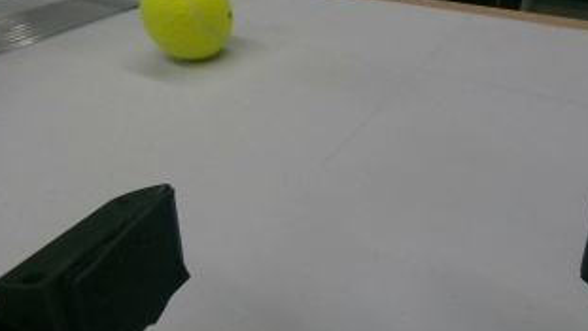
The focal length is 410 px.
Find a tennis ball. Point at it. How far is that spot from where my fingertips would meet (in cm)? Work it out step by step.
Where the fingertips would meet: at (379, 218), depth ≈ 11.2 cm
Tennis ball: at (184, 4), depth ≈ 28.3 cm
Forward = object depth - fingertip depth = 28.3 - 11.2 = 17.1 cm
Right of the fingertips ≈ -12.1 cm
Down from the fingertips ≈ -13.6 cm
Straight-line distance = √(forward² + right² + down²) = √(17.1² + (-12.1)² + (-13.6)²) = 25.0 cm
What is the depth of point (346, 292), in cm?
15.7
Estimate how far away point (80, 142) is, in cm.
23.7
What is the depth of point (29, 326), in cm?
5.4
